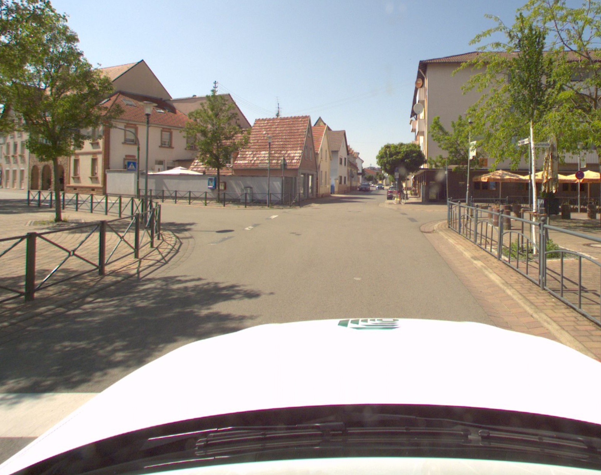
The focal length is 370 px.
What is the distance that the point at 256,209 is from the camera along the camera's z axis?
2427 centimetres

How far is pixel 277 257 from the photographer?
8.62 meters

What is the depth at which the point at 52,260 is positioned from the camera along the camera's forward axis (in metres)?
9.08

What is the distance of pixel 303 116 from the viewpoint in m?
33.5

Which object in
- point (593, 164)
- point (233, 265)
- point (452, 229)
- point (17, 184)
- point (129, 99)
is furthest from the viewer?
point (17, 184)

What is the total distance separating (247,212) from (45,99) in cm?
976

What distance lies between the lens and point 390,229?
12.8 metres

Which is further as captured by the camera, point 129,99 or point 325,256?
point 129,99

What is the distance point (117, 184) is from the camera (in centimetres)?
3550

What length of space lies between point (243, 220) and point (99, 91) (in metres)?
8.11

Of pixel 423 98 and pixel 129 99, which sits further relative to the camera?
pixel 129 99

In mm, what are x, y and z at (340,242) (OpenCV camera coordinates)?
(1147, 128, 10299)

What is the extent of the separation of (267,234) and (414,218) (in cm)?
723

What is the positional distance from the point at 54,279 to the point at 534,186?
917cm

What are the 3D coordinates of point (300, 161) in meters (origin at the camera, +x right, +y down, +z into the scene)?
(0.13, -6.23, 30.98)

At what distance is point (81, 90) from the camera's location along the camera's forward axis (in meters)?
17.2

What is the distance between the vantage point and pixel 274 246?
1022 centimetres

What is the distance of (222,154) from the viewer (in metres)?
28.4

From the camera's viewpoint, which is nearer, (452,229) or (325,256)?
(325,256)

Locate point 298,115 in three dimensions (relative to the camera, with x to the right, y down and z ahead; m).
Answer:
(-0.05, -11.04, 33.76)

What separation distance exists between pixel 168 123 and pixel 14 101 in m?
27.4

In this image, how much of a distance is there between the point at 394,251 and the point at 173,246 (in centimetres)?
602

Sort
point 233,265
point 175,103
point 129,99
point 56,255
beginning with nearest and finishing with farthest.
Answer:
point 233,265
point 56,255
point 129,99
point 175,103
